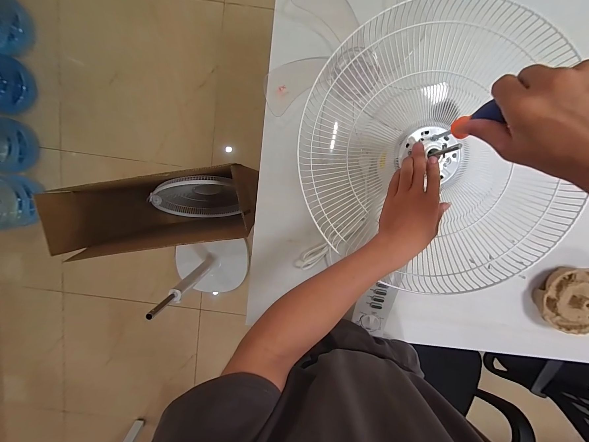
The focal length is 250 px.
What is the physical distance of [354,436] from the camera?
0.782 feet

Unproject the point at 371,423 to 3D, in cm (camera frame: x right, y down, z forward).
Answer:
(8.0, 21.1, 26.0)

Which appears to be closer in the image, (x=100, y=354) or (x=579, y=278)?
(x=579, y=278)

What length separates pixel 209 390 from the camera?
0.281 metres

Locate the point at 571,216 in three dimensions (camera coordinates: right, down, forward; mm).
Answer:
(424, -7, 380)

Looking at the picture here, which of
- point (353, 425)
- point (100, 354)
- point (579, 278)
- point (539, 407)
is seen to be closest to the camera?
point (353, 425)

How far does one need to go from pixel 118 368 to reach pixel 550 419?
2685mm

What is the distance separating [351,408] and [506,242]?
0.371 metres

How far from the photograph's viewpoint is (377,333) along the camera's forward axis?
22.10 inches

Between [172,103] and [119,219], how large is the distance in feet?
2.162

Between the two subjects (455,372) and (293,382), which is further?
(455,372)

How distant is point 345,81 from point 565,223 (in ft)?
1.441

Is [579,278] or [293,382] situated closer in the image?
[293,382]

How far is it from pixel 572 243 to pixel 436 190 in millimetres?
528

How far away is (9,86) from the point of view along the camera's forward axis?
1075 millimetres

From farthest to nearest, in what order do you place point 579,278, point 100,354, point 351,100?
1. point 100,354
2. point 579,278
3. point 351,100

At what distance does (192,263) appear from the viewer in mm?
1316

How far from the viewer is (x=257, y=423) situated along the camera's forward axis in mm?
239

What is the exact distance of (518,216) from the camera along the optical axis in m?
0.418

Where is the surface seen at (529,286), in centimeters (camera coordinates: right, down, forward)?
(58.0, 16.2, 61.4)

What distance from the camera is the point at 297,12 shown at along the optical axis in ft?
1.724

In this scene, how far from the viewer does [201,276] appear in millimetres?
1250

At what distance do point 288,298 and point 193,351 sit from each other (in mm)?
1354
